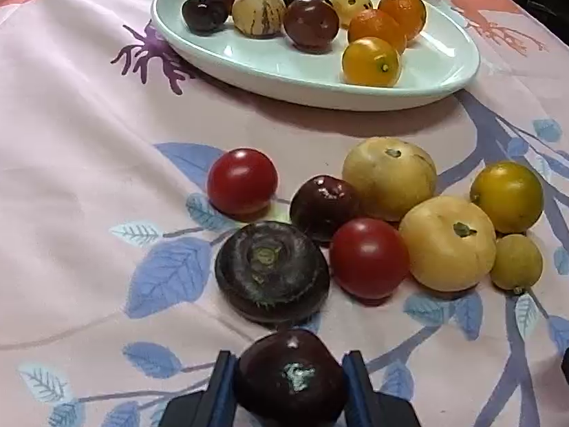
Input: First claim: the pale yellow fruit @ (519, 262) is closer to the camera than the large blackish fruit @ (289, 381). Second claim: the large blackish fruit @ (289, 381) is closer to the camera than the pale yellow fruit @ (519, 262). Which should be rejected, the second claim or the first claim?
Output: the first claim
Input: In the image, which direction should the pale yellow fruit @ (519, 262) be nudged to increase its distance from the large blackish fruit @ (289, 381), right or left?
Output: right
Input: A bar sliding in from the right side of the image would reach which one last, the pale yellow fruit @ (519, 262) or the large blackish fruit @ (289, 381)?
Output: the large blackish fruit
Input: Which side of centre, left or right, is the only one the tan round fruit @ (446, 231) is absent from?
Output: left
